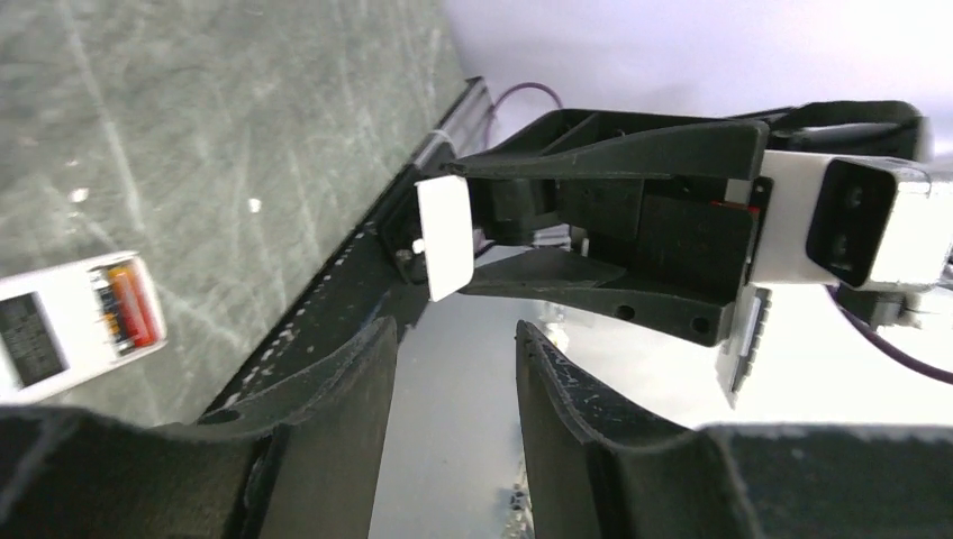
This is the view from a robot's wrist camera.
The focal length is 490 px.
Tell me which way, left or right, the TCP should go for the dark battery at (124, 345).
The answer is left.
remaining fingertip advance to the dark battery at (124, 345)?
4.0 cm in the pointing direction.
